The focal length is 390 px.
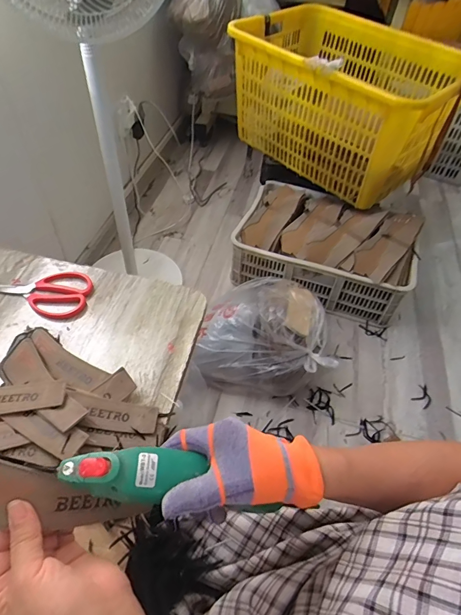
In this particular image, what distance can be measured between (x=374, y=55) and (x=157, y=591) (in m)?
1.81

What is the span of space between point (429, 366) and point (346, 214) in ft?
1.96

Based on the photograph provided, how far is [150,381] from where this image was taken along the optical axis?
566mm

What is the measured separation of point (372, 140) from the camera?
1.20 meters

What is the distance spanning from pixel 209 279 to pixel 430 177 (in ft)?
4.49

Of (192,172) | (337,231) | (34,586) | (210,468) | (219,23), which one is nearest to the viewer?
(34,586)

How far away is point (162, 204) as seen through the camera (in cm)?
180.6

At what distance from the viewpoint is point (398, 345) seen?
4.387ft

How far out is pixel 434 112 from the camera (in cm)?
106.0

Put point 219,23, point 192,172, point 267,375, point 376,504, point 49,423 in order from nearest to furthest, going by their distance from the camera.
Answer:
point 376,504 → point 49,423 → point 267,375 → point 219,23 → point 192,172

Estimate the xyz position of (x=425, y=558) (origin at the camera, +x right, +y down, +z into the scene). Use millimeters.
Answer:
(139, 179, 275)

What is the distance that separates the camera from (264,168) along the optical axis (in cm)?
191.0

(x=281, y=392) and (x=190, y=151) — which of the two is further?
(x=190, y=151)

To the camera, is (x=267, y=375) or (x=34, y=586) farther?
(x=267, y=375)

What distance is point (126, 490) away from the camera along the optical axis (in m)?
0.30

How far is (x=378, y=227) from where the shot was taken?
137.9cm

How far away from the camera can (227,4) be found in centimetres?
159.9

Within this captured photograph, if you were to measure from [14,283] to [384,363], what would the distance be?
1.10m

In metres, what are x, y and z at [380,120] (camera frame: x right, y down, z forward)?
(0.440, -0.548, 1.133)

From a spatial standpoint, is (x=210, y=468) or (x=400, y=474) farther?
(x=400, y=474)

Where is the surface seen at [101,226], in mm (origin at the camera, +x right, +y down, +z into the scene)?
(-505, -317, 1505)

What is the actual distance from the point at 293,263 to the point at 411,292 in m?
0.52

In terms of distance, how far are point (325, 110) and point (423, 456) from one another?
3.848ft
